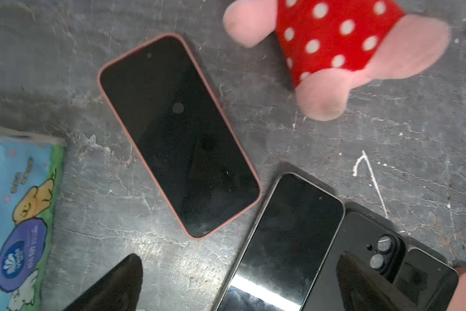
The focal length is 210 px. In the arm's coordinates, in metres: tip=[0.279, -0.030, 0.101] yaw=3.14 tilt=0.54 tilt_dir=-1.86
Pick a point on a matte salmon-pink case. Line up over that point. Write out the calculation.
Matte salmon-pink case: pixel (232, 215)
Going straight down, the gripper lands at: (224, 220)
Gap right in the image ≈ 0.007 m
Gap up in the image ≈ 0.004 m
Image right, in the arm's axes = (cos(yaw), sin(yaw)) = (cos(3.14), sin(3.14)) = (-1.000, 0.002)
Image up, in the arm's axes = (-sin(yaw), cos(yaw)) = (-0.002, -1.000)
Move = gap right * image right + gap up * image up = 0.007 * (-1.000, 0.002) + 0.004 * (-0.002, -1.000) = (-0.007, -0.004) m
Goal = tip + move = (0.279, -0.030) + (-0.007, -0.004) = (0.272, -0.034) m
Distance to move = sqrt((-0.007)^2 + (-0.004)^2) = 0.008 m
Lined up before the move (within 0.02 m)? 0.008 < 0.02, so yes
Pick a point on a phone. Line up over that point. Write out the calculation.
Phone: pixel (179, 135)
Going straight down, the gripper lands at: (224, 220)
Gap right in the image ≈ -0.037 m
Gap up in the image ≈ 0.067 m
Image right, in the arm's axes = (cos(yaw), sin(yaw)) = (cos(3.14), sin(3.14)) = (-1.000, 0.002)
Image up, in the arm's axes = (-sin(yaw), cos(yaw)) = (-0.002, -1.000)
Move = gap right * image right + gap up * image up = -0.037 * (-1.000, 0.002) + 0.067 * (-0.002, -1.000) = (0.037, -0.067) m
Goal = tip + move = (0.279, -0.030) + (0.037, -0.067) = (0.316, -0.097) m
Distance to move = sqrt(0.037^2 + (-0.067)^2) = 0.077 m
Lined up before the move (within 0.02 m)? 0.077 >= 0.02, so no
